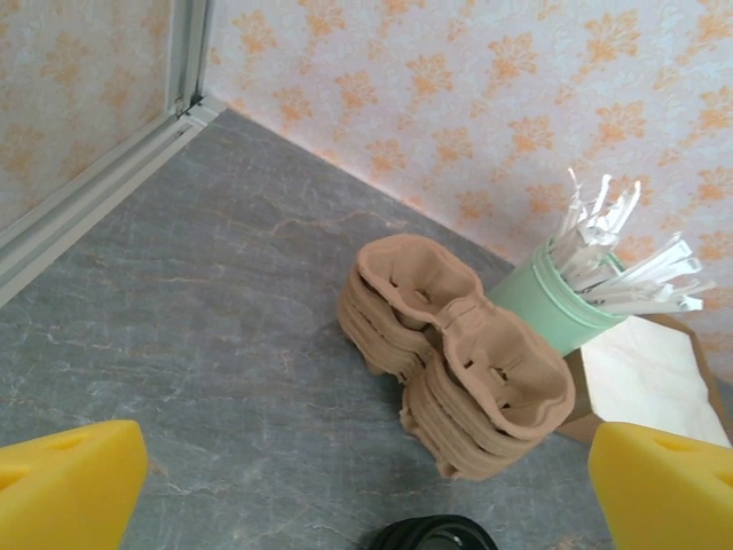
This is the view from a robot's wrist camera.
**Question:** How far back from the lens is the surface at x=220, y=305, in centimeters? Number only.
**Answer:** 43.6

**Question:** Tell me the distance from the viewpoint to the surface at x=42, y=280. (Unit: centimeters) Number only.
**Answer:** 38.5

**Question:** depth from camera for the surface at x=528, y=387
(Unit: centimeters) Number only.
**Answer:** 38.6

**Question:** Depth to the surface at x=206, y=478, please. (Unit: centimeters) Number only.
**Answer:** 34.6

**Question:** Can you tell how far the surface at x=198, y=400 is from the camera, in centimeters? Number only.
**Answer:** 37.7

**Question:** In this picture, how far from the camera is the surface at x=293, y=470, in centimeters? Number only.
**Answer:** 37.4

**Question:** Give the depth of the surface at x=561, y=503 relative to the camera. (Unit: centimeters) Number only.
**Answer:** 45.2

